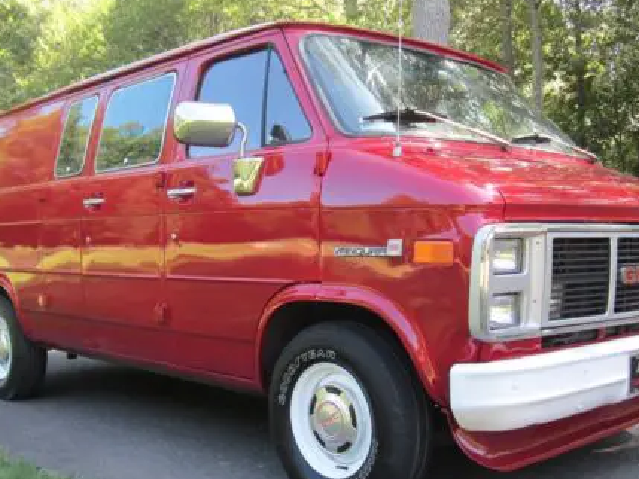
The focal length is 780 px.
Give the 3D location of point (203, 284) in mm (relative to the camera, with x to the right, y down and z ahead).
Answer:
(-632, 247, 4213)

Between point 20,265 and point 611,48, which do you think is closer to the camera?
point 20,265

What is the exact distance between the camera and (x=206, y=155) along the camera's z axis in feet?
14.1

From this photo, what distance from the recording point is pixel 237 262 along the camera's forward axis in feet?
13.1

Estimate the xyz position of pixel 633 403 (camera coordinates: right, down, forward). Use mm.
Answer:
(1596, 837, 3950)

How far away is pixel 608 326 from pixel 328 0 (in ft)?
75.1

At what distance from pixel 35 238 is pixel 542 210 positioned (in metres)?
3.95

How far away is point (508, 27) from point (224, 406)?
1910 centimetres

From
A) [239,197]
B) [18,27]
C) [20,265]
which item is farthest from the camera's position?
[18,27]

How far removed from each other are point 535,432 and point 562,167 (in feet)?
4.61

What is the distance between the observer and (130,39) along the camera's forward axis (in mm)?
28513

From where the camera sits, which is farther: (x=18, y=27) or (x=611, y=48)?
(x=18, y=27)

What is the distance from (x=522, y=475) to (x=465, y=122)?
6.25 feet

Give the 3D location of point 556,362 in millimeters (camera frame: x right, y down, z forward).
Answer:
(955, 496, 3137)

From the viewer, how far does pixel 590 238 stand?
11.2 ft

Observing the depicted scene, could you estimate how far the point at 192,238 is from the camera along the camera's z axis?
427 centimetres

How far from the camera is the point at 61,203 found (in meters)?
5.45

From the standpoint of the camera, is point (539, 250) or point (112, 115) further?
point (112, 115)

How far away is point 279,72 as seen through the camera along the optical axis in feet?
13.3

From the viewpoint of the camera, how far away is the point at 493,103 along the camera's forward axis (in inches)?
185

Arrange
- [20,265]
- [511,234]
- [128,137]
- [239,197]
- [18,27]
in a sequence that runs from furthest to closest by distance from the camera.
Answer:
[18,27]
[20,265]
[128,137]
[239,197]
[511,234]

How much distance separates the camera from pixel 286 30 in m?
4.06

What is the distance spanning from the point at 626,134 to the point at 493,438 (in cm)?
2836
